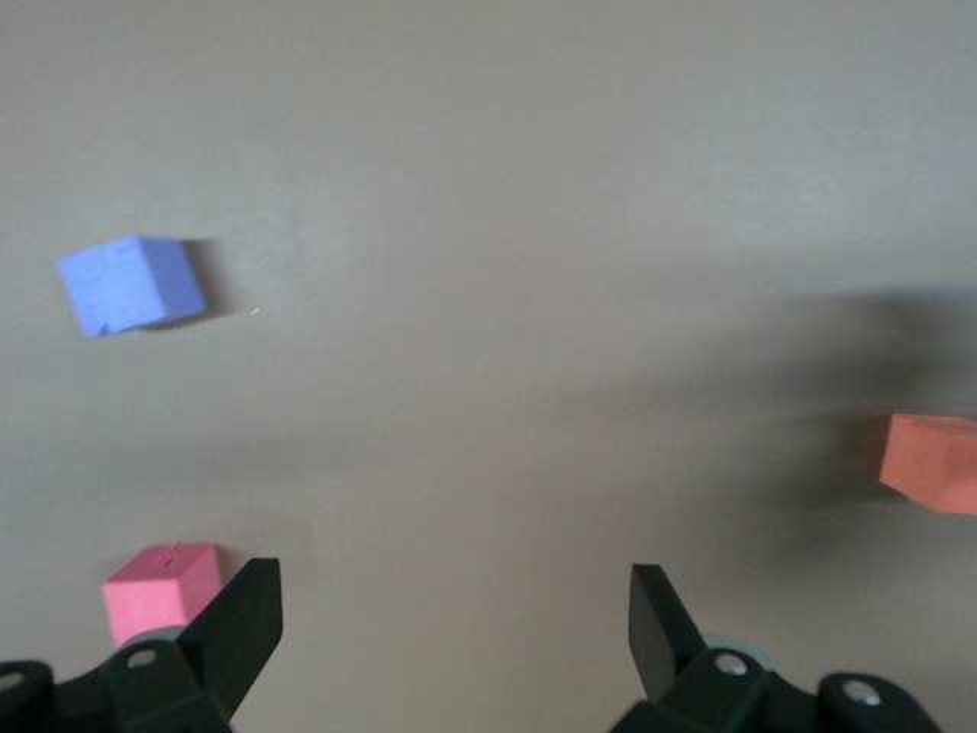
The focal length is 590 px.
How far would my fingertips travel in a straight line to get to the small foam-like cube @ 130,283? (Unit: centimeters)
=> 36.5 centimeters
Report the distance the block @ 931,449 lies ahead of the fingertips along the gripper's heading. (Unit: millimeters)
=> 268 millimeters
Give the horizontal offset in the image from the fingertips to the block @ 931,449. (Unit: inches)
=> right by 13.1 inches
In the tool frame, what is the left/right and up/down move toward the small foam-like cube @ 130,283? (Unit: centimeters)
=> left by 24.2 centimeters and up by 10.3 centimeters
